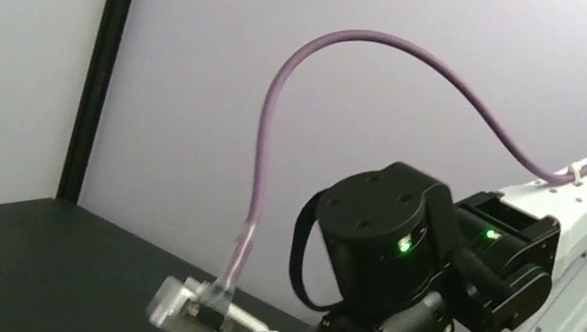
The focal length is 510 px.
Operator: Compare the point at <368, 178> with the point at <568, 47>: which one is closer to the camera?
(A) the point at <568, 47>
(B) the point at <368, 178>
Robot: B
Operator: Camera distance of the point at <467, 201>?
(A) 9.6 in
(B) 6.5 in
(C) 14.1 in
(D) 4.4 in
Robot: C
Operator: In the actual world, the point at <368, 178> is how far from the point at <568, 47>?
(A) 22.1 in
(B) 33.0 in
(C) 49.2 in
Robot: A
Operator: does the point at <382, 307> sit further than 30 in away from the lens
(A) Yes
(B) No
Robot: B
